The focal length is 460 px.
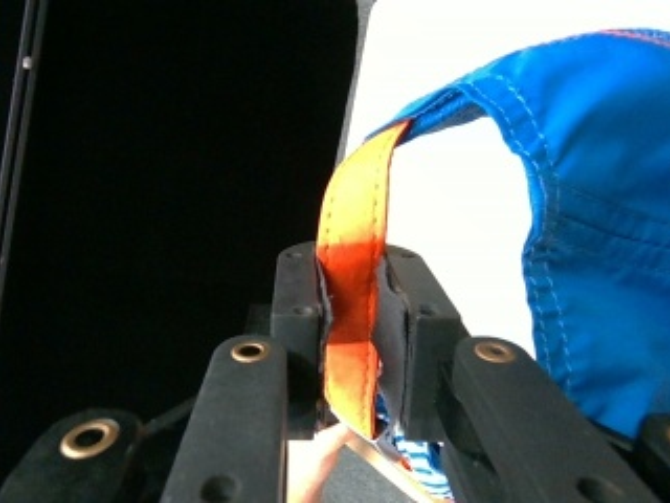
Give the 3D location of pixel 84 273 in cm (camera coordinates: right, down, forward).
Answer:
(-60.1, 5.3, 105.5)

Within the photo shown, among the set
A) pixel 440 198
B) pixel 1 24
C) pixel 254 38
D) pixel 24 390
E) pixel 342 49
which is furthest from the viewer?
pixel 342 49

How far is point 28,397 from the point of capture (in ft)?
3.391

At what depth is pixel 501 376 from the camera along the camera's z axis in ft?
0.218

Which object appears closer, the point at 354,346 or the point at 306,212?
the point at 354,346

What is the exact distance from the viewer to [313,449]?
471 millimetres

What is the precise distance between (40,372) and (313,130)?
3.113 feet

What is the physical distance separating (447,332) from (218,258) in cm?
121.6

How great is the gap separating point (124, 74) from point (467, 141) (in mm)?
870

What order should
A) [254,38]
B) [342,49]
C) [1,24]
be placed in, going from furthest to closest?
[342,49] → [254,38] → [1,24]

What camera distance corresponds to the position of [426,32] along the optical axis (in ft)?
1.783

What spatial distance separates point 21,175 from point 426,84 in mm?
876

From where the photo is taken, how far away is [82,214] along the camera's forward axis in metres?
1.024

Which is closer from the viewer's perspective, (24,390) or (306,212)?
(24,390)

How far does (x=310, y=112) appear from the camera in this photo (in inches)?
51.71

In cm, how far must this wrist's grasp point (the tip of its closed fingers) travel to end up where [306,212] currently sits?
128.0

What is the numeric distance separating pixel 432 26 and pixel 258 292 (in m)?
0.958

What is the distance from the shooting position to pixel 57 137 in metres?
0.962

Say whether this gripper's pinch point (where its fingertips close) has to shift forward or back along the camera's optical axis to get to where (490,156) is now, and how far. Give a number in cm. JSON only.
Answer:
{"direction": "forward", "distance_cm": 34.2}

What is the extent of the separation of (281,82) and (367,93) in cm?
68.9

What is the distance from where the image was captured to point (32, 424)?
1051 mm

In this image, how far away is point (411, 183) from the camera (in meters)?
0.538

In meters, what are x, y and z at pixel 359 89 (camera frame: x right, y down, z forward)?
(0.033, -0.228, 0.641)

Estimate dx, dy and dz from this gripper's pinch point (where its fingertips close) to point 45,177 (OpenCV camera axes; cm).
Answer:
(-64.3, -17.1, 85.1)

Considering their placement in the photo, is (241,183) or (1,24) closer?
(1,24)

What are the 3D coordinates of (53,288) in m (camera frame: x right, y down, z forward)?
(-0.659, 0.086, 1.021)

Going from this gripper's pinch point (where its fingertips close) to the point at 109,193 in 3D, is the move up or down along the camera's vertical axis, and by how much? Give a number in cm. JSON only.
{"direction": "up", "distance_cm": 14.3}
